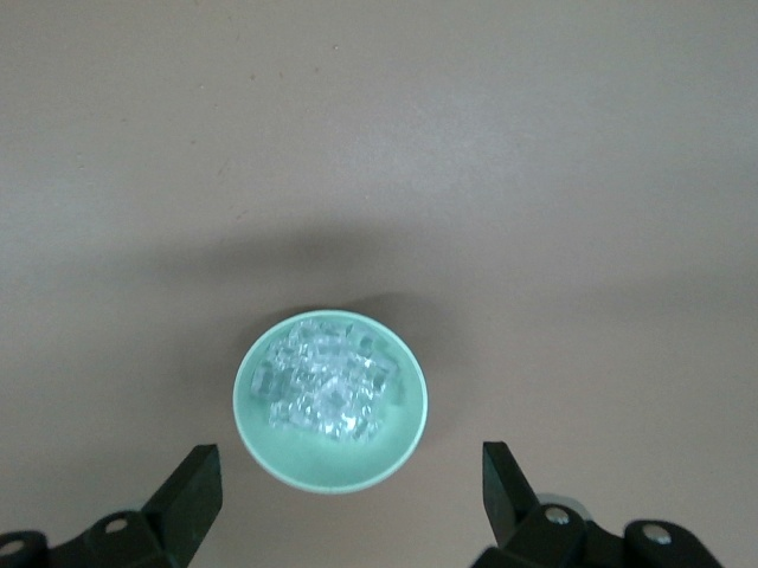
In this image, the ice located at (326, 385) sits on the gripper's left.
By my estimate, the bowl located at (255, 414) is 34 cm from the camera.
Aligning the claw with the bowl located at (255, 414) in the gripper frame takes 8 cm left and 6 cm down.
